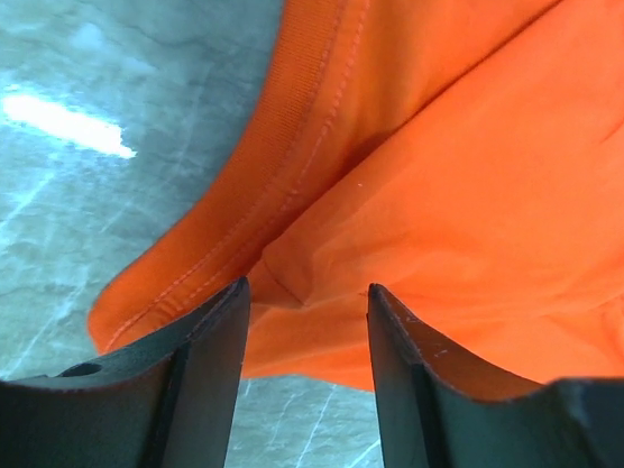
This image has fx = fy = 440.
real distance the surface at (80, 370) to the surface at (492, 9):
6 inches
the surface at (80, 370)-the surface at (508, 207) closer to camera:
the surface at (80, 370)
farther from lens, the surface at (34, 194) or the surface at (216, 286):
the surface at (216, 286)
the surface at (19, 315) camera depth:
7 inches
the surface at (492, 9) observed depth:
6 inches
